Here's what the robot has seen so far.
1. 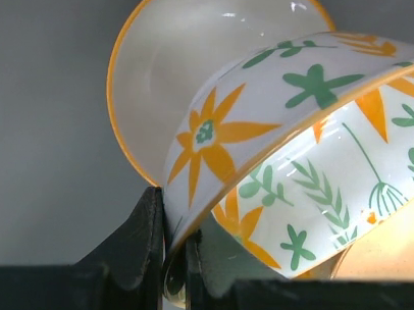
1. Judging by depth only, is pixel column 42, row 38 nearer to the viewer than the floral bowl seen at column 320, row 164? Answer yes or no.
no
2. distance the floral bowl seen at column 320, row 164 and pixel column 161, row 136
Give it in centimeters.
7.6 centimetres
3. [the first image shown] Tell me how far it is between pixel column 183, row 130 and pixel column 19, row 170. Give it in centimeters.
14.7 centimetres
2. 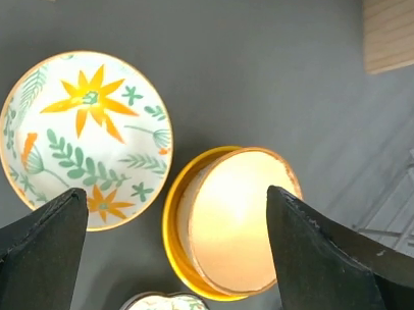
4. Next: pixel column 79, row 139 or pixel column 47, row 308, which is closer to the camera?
pixel column 47, row 308
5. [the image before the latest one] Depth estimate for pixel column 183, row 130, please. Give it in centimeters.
11.6 centimetres
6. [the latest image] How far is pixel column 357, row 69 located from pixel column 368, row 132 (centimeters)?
7.6 centimetres
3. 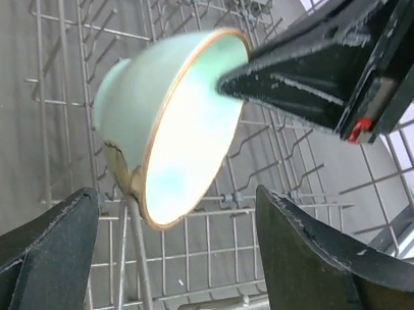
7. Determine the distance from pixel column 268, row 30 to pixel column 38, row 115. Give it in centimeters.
46.2 centimetres
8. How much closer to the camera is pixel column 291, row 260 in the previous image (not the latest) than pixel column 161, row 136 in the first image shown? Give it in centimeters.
8.0 centimetres
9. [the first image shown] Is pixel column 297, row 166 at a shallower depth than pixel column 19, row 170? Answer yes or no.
yes
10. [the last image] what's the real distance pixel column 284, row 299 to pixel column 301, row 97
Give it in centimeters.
16.1 centimetres
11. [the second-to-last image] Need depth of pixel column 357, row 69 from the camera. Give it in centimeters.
49.4 centimetres
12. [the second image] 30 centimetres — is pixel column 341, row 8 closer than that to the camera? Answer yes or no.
no
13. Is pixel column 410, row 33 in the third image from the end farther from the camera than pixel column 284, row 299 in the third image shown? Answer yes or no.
yes
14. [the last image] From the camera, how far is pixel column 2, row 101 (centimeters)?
41.0 centimetres
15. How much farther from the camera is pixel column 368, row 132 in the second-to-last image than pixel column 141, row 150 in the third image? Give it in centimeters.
31.6 centimetres
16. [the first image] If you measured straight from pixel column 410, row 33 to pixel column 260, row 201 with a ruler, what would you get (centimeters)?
15.7 centimetres
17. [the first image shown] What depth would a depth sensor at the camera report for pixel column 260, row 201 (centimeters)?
17.9 centimetres
